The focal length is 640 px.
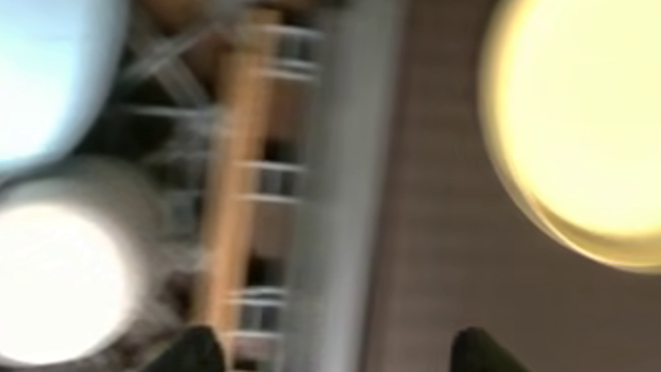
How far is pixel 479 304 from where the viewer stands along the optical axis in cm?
35.5

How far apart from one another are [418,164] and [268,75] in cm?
9.3

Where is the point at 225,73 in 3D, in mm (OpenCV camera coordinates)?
(-52, -55, 311)

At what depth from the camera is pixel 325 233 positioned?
26.9 cm

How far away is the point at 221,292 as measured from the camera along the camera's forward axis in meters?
0.306

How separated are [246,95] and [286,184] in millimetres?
48

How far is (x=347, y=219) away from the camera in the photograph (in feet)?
0.778

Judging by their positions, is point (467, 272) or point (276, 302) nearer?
point (276, 302)

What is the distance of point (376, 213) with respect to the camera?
1.112 feet

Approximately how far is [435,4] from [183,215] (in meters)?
0.170

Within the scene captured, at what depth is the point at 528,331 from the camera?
36.2 cm

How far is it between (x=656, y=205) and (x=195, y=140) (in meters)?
0.258

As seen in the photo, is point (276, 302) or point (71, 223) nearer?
point (71, 223)

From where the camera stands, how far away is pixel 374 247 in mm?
340

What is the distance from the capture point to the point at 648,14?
0.353 m

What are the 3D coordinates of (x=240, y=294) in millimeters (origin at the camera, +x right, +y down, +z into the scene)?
(-44, 52, 315)

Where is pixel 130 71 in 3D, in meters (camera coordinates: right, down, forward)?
(-0.096, -0.055, 0.302)

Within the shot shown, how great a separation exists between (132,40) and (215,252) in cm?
10.9

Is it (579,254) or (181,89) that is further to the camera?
(579,254)

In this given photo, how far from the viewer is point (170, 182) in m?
0.308

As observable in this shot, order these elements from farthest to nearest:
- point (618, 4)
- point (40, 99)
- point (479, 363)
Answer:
point (618, 4) → point (40, 99) → point (479, 363)

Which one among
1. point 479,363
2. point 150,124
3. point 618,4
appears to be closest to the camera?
point 479,363

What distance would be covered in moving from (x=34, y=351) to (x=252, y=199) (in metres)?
0.128
